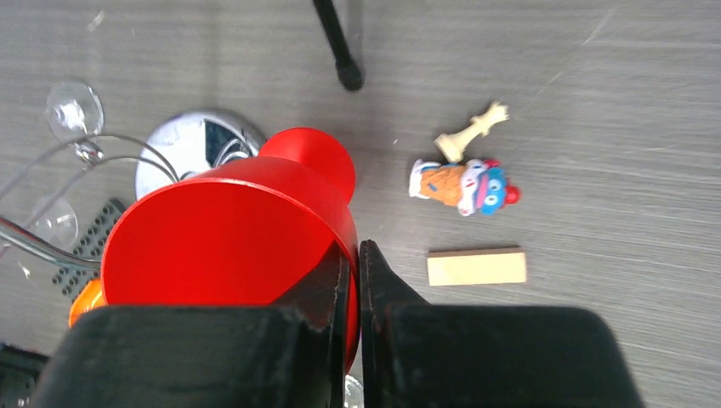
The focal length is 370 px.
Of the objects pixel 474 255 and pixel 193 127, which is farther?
pixel 193 127

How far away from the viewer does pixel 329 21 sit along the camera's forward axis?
24.6 cm

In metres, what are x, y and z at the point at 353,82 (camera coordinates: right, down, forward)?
(-0.007, -0.098, 0.293)

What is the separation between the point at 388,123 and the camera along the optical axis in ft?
0.99

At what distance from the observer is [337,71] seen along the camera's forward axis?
28.6cm

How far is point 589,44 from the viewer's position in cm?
26.2

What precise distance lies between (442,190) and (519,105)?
89mm

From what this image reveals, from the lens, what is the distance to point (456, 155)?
27.3 centimetres

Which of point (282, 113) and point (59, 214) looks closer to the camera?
point (282, 113)

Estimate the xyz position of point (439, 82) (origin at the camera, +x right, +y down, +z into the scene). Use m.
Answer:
(0.061, -0.096, 0.288)

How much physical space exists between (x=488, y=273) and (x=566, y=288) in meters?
0.07

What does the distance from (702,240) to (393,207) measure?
228 mm

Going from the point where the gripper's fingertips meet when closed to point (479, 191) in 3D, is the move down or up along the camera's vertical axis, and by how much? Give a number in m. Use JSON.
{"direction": "up", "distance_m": 0.026}

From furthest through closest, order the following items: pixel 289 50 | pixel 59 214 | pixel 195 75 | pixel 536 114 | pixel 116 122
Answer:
pixel 59 214, pixel 116 122, pixel 195 75, pixel 289 50, pixel 536 114

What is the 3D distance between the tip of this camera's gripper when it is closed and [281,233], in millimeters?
49

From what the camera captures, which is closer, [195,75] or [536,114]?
[536,114]

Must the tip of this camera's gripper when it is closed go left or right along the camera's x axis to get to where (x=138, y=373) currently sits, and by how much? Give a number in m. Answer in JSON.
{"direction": "left", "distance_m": 0.016}

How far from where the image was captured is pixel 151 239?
0.436 feet

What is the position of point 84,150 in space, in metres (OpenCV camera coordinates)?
(-0.285, -0.056, 0.373)

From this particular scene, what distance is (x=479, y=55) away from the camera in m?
0.28

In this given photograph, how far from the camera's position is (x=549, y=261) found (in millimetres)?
290

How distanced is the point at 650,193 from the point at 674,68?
0.09 metres

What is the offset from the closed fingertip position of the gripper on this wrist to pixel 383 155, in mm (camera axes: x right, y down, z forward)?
(21, -58, 157)

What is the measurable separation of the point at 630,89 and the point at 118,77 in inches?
17.30

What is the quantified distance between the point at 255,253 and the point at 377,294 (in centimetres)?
10.3

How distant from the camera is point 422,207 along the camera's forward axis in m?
0.31

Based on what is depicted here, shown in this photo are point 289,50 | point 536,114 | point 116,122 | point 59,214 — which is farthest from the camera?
point 59,214
